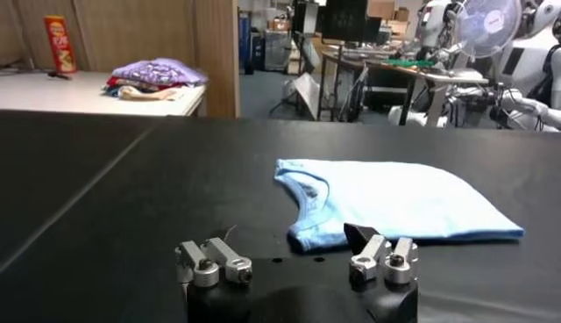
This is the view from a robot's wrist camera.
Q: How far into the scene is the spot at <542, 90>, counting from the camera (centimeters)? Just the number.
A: 171.2
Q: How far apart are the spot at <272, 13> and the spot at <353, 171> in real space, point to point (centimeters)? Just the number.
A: 678.2
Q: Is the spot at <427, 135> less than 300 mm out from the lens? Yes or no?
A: No.
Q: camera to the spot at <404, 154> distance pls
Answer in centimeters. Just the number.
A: 60.8
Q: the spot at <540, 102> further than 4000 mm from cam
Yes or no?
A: No.
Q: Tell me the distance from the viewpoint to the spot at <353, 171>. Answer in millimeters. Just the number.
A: 491
